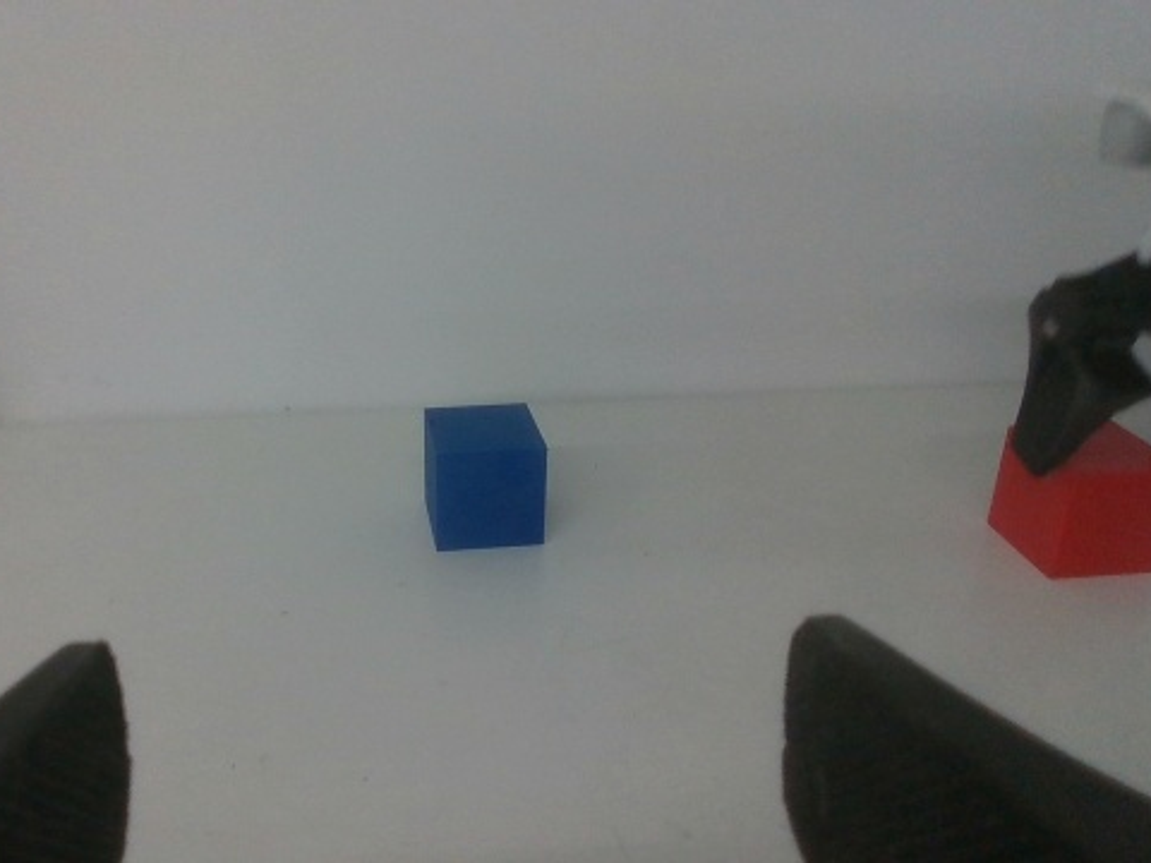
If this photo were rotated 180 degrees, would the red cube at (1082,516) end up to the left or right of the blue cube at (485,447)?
Left.
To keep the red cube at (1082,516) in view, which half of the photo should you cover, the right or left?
Left.
